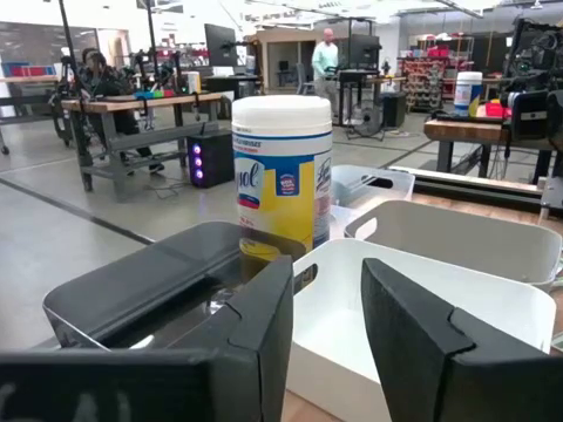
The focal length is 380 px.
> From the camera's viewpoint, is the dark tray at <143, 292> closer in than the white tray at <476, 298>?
no
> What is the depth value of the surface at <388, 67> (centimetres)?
approx. 528.5 cm
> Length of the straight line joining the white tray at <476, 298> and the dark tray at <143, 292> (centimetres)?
approx. 30.6 cm
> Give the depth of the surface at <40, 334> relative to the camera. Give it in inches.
approx. 63.9 in
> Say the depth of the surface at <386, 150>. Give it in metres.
approx. 4.506 m
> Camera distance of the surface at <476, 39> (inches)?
approx. 179.8 in
